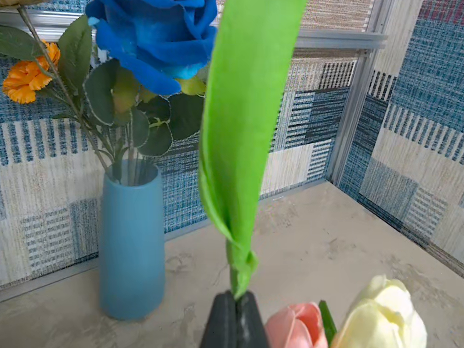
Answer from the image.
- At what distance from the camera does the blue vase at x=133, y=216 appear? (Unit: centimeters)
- Around 39.1 cm.
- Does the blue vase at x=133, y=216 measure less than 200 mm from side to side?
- Yes.
